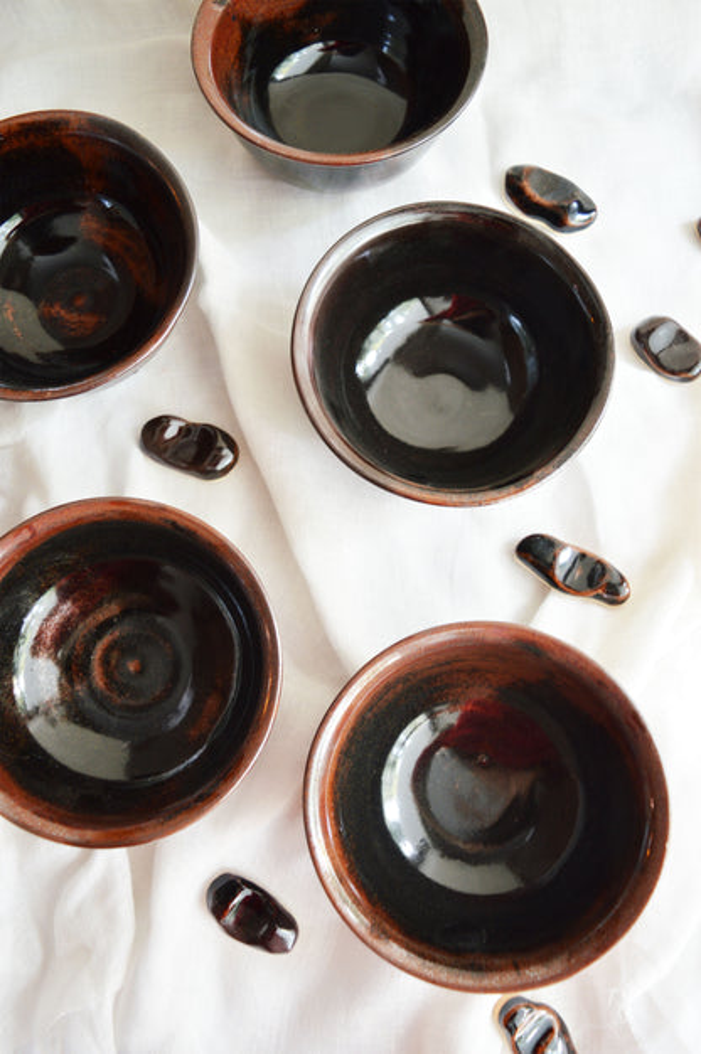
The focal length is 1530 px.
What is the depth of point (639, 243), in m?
0.605
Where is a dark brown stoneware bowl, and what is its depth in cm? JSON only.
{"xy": [484, 809], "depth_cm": 58.0}
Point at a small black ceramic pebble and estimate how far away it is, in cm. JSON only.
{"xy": [572, 569], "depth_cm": 57.2}
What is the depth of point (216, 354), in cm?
59.1
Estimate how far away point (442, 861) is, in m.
0.574
